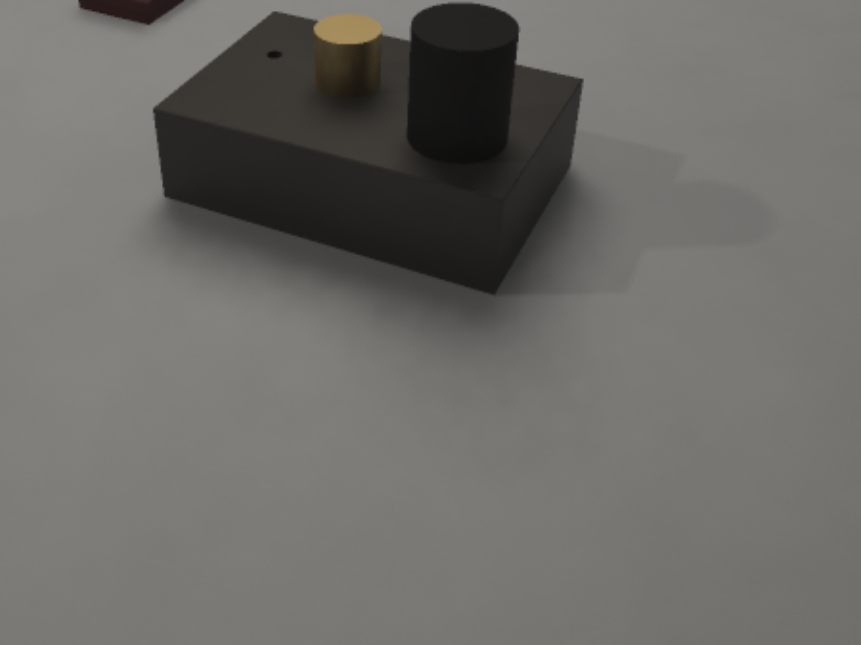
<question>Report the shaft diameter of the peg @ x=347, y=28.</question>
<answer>2.2 cm</answer>
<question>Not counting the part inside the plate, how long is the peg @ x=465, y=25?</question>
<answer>3.8 cm</answer>
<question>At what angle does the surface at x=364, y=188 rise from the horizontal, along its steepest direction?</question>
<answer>90 degrees</answer>
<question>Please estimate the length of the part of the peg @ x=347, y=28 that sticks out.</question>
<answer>2.0 cm</answer>
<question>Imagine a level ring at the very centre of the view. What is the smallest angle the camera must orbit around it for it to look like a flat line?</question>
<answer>41 degrees</answer>
